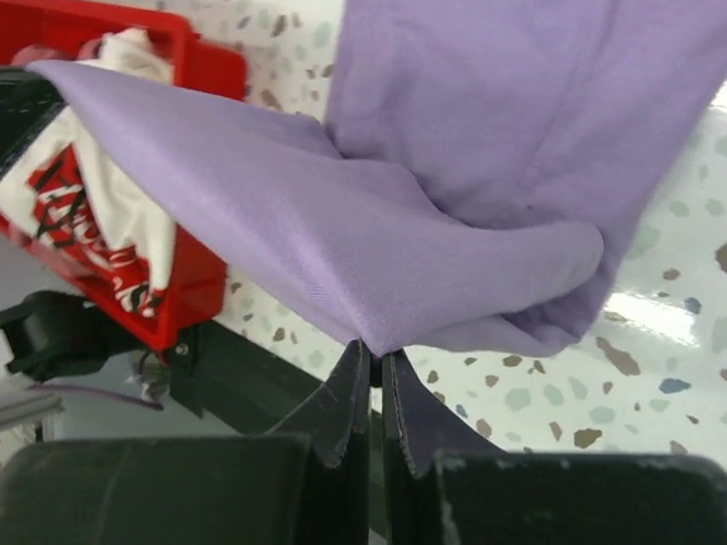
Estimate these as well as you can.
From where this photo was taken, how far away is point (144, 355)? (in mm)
About 637 millimeters
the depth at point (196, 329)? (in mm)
About 560 millimeters
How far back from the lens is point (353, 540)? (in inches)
About 2.5 inches
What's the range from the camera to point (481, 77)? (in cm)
About 32.5 centimeters
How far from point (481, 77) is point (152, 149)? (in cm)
About 22.0 centimeters
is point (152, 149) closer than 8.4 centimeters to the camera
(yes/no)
No
